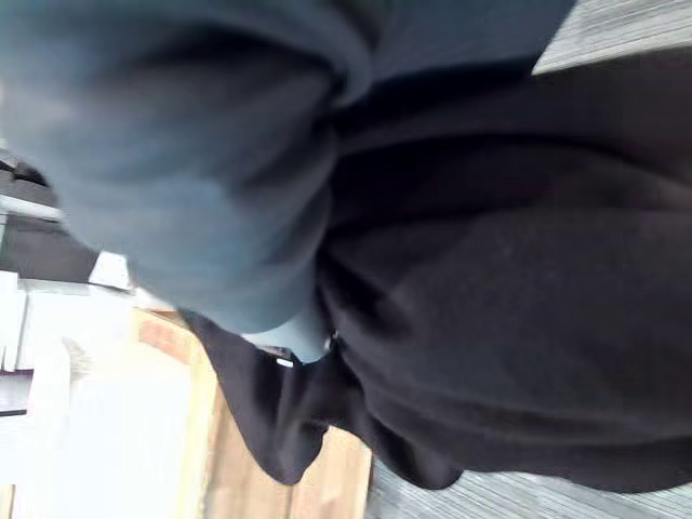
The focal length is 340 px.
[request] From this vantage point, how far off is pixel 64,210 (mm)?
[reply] 74
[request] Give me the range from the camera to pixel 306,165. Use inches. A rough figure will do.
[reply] 3
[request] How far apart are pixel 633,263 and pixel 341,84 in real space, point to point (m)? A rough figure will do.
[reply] 0.09
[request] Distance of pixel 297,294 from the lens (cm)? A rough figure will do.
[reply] 9
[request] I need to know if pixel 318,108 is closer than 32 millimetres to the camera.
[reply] no
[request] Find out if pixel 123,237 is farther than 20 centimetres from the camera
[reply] no
